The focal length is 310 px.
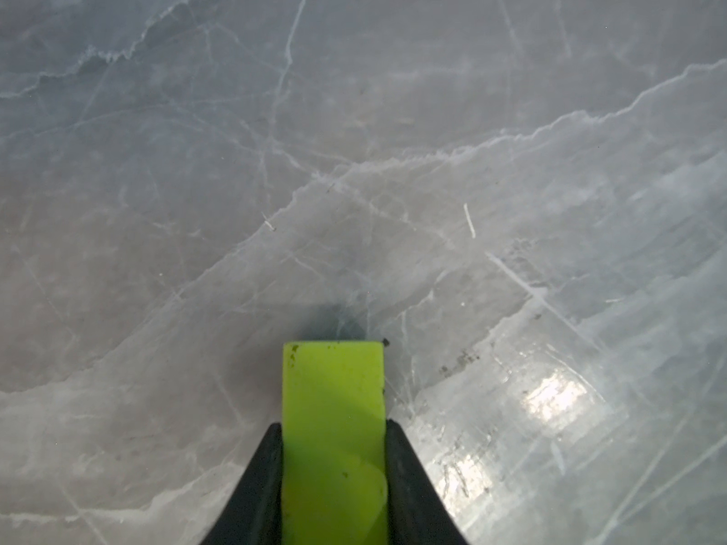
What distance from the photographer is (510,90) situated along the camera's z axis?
4.46 inches

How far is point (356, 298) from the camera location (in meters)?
0.11

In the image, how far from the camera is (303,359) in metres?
0.09

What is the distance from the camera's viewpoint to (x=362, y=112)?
0.365 feet

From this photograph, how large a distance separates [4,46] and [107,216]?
0.07 metres

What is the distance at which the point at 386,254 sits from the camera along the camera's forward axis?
112mm

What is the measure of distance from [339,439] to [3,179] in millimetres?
154

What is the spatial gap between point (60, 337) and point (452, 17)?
186 mm

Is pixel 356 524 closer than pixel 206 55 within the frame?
Yes

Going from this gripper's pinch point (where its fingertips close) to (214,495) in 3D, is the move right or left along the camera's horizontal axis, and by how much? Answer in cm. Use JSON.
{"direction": "left", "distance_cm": 4.8}

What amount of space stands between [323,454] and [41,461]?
0.12m

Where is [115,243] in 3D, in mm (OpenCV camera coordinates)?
(-94, -10, 107)

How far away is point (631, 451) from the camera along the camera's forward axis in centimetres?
11.8

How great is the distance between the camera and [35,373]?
0.353 ft

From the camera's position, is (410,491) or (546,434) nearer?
(410,491)

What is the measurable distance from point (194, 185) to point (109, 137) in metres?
0.04

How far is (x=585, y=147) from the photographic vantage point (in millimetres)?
115

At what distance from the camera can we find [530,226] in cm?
11.4

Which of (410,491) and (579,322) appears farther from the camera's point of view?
(579,322)

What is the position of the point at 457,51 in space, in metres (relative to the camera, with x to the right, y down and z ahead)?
(0.033, -0.075, 0.113)

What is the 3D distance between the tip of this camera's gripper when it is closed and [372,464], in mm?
16

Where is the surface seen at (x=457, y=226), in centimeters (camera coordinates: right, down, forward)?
(3.3, -1.5, 11.3)

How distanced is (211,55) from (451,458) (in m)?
0.17

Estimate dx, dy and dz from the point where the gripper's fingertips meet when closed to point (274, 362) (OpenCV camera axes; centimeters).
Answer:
(-2.5, -1.8, 1.5)

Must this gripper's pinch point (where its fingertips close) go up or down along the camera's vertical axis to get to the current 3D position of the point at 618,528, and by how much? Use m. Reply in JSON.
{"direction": "down", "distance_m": 0.035}
